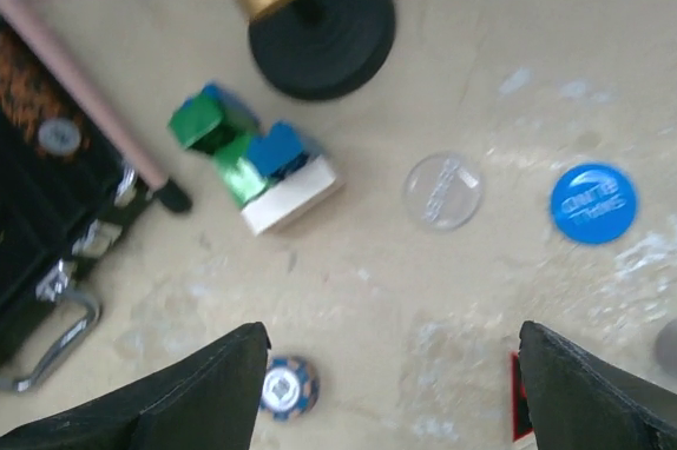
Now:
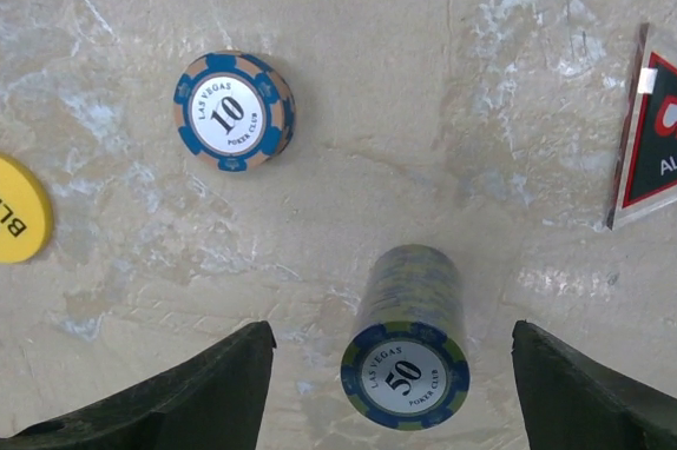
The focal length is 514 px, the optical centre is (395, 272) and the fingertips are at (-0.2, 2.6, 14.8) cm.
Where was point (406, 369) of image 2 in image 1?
out of view
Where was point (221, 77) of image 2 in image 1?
[279, 369]
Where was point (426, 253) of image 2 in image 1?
out of view
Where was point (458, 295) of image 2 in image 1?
out of view
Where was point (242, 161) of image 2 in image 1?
[286, 415]
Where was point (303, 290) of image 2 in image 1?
out of view
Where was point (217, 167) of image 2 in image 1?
[272, 418]
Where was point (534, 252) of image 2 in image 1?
out of view
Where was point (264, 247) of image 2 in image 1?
out of view
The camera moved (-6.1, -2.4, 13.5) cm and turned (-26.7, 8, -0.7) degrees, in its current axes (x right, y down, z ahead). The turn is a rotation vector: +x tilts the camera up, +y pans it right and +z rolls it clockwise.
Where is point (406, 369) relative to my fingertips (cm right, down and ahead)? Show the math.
In image 1: out of view, so can't triangulate
Depth by eye ≈ 15.5 cm
Right of the camera = (x - centre x) * depth / focal length = (406 - 395) * 15.5 / 514 = 0.3 cm
Down from the camera = (y - centre y) * depth / focal length = (369 - 272) * 15.5 / 514 = 2.9 cm
Offset = (right, down, depth) - fingertips = (0.3, 2.9, 15.5) - (-0.2, 2.6, 14.8) = (0.5, 0.3, 0.7) cm
Between the fingers? yes
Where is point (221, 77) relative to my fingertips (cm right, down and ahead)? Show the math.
In image 1: (279, 369)
Lens distortion: small
With the camera's turn undone = (279, 369) rotated by (26.7, -8, 0.7) degrees = (196, 121)
Disparity in y = 121 - 77 = 44 px
Pixels from centre = 121 - 272 = -151 px
Depth = (focal length * move down - pixels from centre * move ahead) / disparity = (514 * (-2.4) - (-151) * 13.5) / 44 = (-1233.6 - (-2038.5)) / 44 = 804.9 / 44 = 18.3 cm
Right of the camera = (x - centre x) * depth / focal length = (221 - 395) * 18.3 / 514 = -6.2 cm
Down from the camera = (y - centre y) * depth / focal length = (77 - 272) * 18.3 / 514 = -6.9 cm
Offset = (right, down, depth) - fingertips = (-6.2, -6.9, 18.3) - (-0.2, 2.6, 14.8) = (-6.0, -9.5, 3.5) cm
Between the fingers? no
